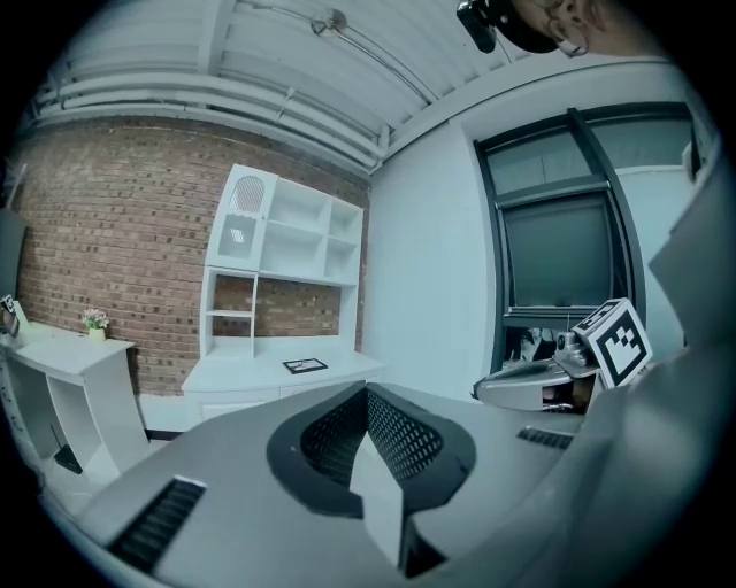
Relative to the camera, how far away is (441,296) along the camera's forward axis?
43.40 inches

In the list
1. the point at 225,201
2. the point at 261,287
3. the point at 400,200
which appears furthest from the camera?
the point at 400,200

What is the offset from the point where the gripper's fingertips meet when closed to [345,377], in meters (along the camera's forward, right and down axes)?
(0.720, -0.122, 0.374)

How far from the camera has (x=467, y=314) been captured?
3.123 ft

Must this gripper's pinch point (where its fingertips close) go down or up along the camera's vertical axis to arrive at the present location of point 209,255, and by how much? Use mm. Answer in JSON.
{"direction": "up", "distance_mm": 257}

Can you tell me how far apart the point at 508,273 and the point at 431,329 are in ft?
2.191

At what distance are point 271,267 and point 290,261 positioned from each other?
0.146 m

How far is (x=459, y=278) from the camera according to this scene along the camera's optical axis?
1016mm

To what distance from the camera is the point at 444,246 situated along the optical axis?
111.6 centimetres

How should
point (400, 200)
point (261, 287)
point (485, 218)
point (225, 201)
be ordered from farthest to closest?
point (400, 200) → point (261, 287) → point (485, 218) → point (225, 201)

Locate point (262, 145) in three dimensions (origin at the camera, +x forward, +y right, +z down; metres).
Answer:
(1.109, -0.926, -1.311)

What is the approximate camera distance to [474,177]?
3.107 feet

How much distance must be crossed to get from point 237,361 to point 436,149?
6.940ft

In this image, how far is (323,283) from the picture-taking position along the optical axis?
4.254 ft

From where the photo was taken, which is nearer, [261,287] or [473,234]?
[473,234]

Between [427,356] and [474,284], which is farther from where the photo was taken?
[427,356]

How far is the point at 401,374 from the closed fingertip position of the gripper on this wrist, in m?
1.323

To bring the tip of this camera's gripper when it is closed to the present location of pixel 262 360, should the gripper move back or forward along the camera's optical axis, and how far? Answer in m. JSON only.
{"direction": "forward", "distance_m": 0.758}

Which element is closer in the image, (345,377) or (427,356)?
(345,377)

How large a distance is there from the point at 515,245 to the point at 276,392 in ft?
5.492

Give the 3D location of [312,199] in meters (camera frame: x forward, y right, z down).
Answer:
(1.194, -0.424, -0.720)

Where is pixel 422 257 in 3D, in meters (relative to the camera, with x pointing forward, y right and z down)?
(1.250, 0.407, -0.268)

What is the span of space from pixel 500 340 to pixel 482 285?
0.441 metres

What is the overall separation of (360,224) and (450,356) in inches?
47.08

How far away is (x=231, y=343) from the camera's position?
3.134 ft

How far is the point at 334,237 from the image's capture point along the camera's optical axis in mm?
1216

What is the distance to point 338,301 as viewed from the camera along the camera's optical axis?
1589mm
